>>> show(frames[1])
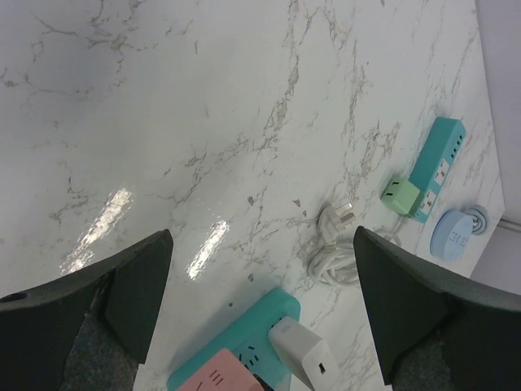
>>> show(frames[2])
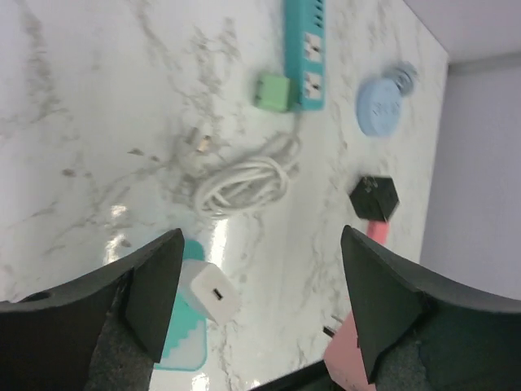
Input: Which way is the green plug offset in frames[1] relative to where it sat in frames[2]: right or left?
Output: Right.
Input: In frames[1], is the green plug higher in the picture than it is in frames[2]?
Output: No.
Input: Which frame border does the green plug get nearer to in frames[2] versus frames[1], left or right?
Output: Left.
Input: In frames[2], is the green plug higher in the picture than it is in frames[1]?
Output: Yes.
